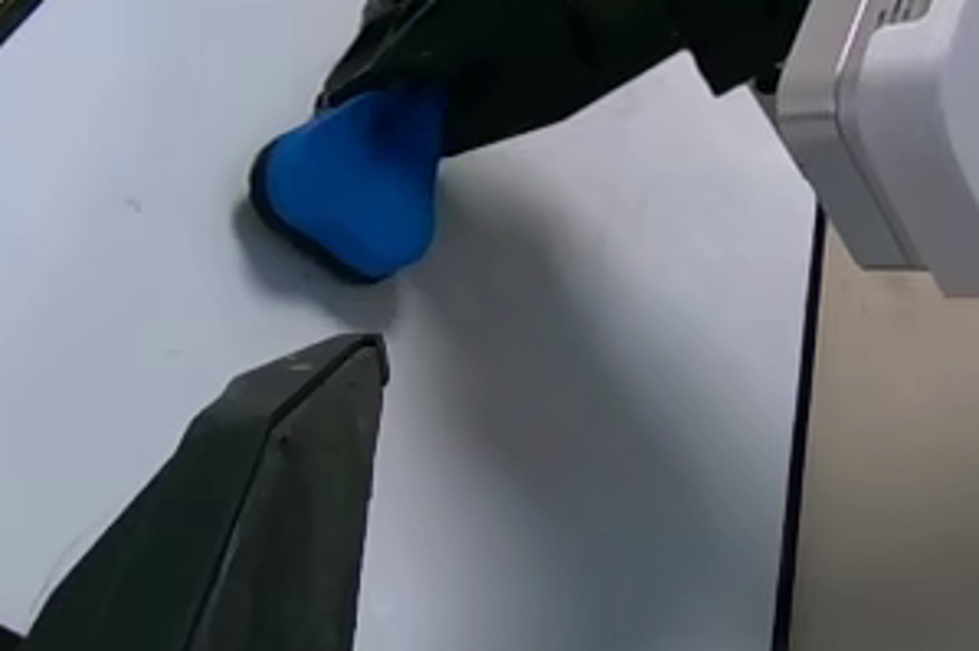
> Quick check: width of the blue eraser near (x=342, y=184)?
3.4 cm
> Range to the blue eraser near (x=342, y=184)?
23.9 cm
